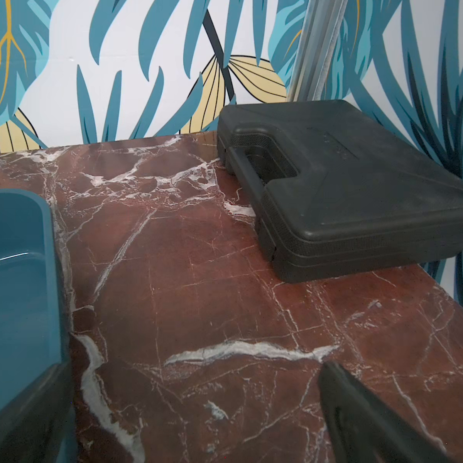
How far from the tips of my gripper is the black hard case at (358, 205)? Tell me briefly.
188 mm in a straight line.
